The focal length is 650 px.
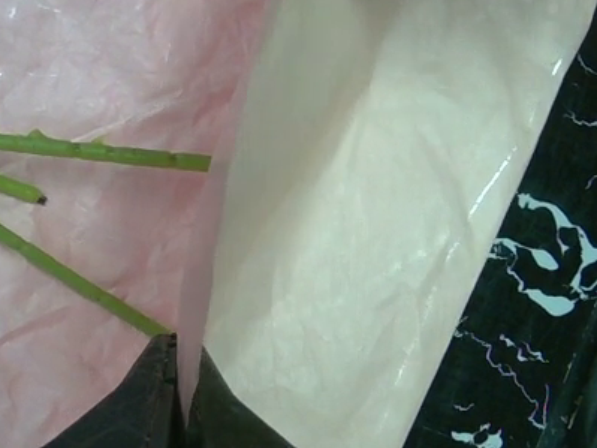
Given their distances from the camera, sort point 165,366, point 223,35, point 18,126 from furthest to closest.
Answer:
point 223,35 → point 18,126 → point 165,366

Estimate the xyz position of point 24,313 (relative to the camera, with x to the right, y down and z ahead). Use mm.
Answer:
(-88, 29, 195)

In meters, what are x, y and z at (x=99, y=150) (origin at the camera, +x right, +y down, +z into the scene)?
(-0.060, -0.022, 0.190)

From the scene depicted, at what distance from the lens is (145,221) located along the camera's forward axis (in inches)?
8.31

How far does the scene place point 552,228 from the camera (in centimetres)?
28.7

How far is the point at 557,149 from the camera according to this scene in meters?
0.284

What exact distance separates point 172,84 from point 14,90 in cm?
5.0

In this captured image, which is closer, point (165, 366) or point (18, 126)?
point (165, 366)

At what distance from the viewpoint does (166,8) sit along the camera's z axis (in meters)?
0.208

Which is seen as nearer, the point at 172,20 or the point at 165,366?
the point at 165,366

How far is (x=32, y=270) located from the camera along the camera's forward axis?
0.196m

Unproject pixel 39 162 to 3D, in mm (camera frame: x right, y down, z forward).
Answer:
(-82, -20, 196)

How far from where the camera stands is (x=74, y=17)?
0.647ft

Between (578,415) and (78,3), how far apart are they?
265 mm

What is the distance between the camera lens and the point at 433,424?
0.267m

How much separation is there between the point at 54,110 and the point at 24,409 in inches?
3.83

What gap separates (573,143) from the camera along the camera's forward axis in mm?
289

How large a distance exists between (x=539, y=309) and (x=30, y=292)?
0.206 m

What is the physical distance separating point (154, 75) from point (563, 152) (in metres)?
0.172

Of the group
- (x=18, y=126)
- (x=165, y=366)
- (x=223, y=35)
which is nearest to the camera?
(x=165, y=366)

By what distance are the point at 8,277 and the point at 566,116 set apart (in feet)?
0.742

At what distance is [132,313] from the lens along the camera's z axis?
209 mm

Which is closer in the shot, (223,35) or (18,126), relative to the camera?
(18,126)
